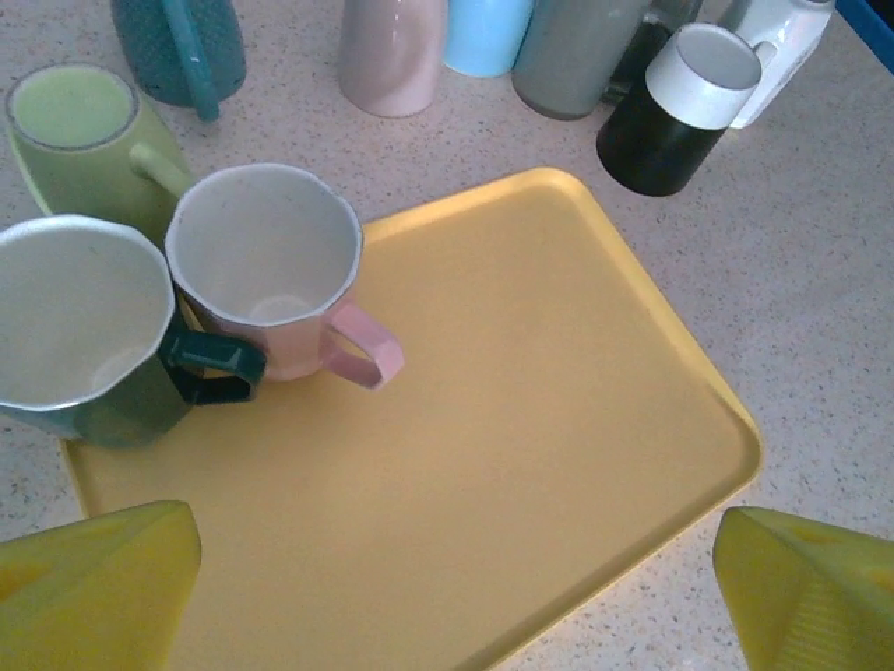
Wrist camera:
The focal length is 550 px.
Operator: If the items were listed from top to bottom as they appear in the image, would the pink mug at (261, 241) come after the dark green mug at (104, 364)?
Robot: no
Operator: To get the pink mug at (261, 241) out of the picture by the longest sideways route, do I slide it right or left?
Robot: right
Operator: To swap the places of the pink mug at (261, 241) and the light green mug at (94, 150), which way in the image must the pink mug at (261, 241) move, left or right?
Robot: left
